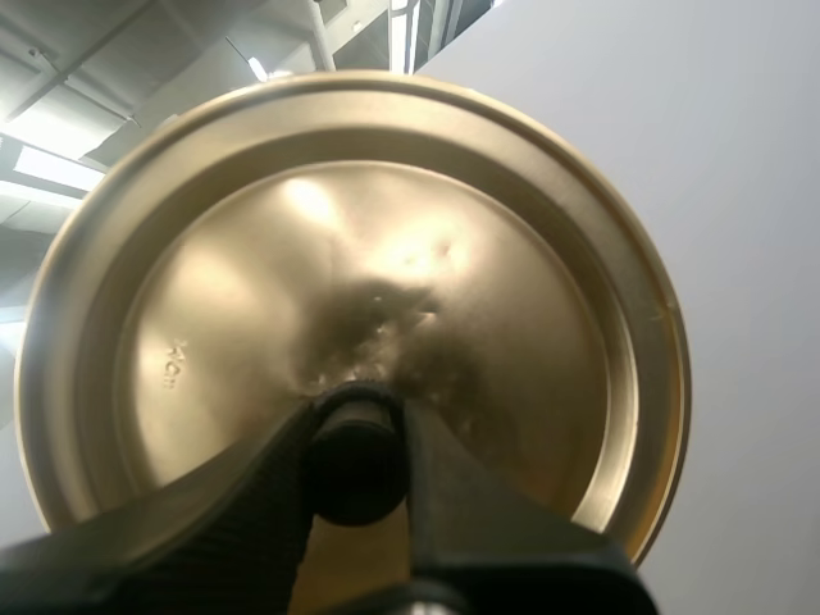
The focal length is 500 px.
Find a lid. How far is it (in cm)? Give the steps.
Position in the image: (320, 231)
Edges: (36, 290), (680, 325)
Size in pixels = √((680 - 36)² + (325 - 290)²) = 645 px
Physical size ≈ 19.3 cm
Distance = focal length × physical size / size in pixels = 500 × 19.3 / 645 = 15.0 cm
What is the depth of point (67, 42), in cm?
158.9
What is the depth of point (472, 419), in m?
0.159
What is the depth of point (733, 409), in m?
0.427
